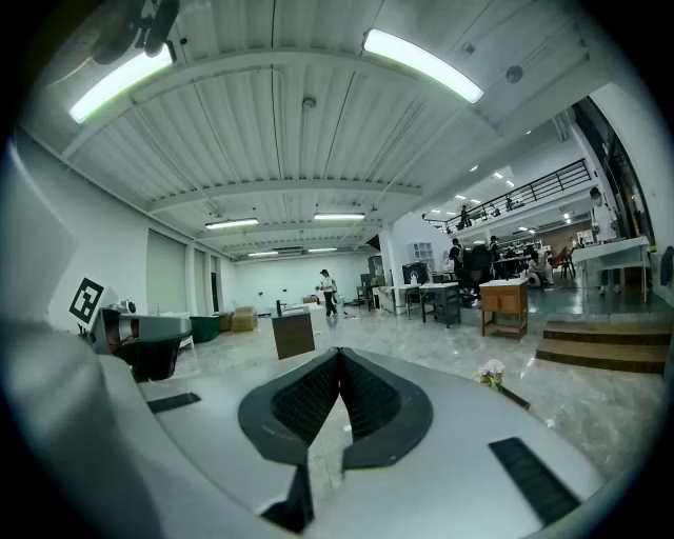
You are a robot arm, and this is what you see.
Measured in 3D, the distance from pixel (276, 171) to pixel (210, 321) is 3.79 m.
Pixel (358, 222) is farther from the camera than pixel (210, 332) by 1.59 m.
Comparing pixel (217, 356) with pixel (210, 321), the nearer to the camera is pixel (217, 356).
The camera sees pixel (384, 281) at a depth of 5.37 m.
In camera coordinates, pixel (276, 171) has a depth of 2.12 m.
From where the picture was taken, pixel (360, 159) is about 2.14 m away.
